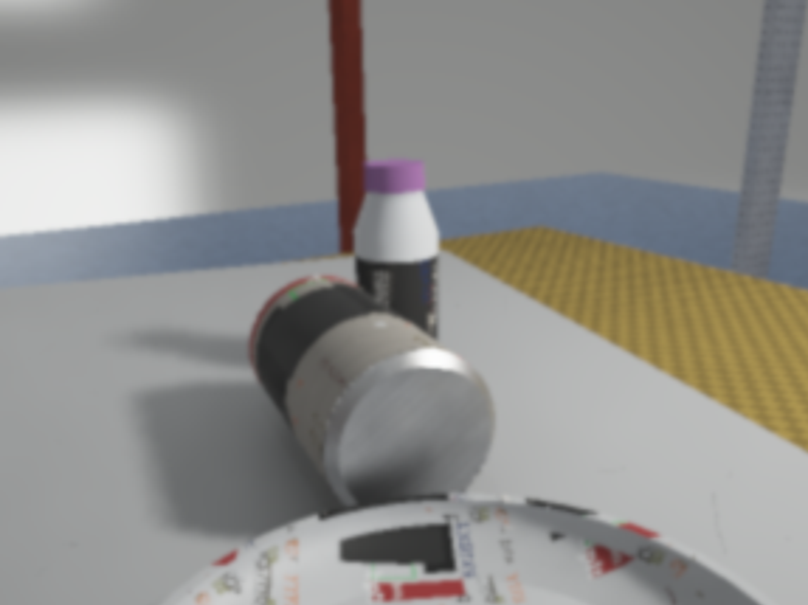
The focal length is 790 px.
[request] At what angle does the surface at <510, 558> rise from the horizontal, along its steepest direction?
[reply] Roughly 26°
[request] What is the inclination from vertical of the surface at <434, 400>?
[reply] Roughly 0°
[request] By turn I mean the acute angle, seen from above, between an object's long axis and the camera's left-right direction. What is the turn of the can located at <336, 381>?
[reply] Roughly 67°
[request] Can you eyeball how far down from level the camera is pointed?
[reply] Roughly 16°
